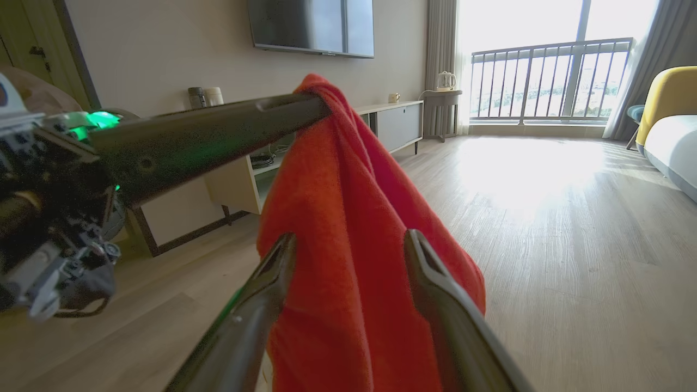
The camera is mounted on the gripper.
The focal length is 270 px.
Of the two, the surface at column 115, row 344 and the surface at column 508, row 187, the farther is the surface at column 508, row 187.
The straight-line distance between the surface at column 207, row 62 and the surface at column 508, row 187 is 5.7 ft.
The depth of the surface at column 509, row 279 is 2.8 ft.
The depth of the surface at column 207, row 62 is 4.0 ft.
Of the surface at column 584, row 212 and the surface at column 585, row 112, the more remote from the camera is the surface at column 585, row 112.
The surface at column 216, row 306 has a depth from the camera of 2.9 ft.
The distance of the surface at column 584, row 212 from the surface at column 115, row 344 is about 6.2 ft.
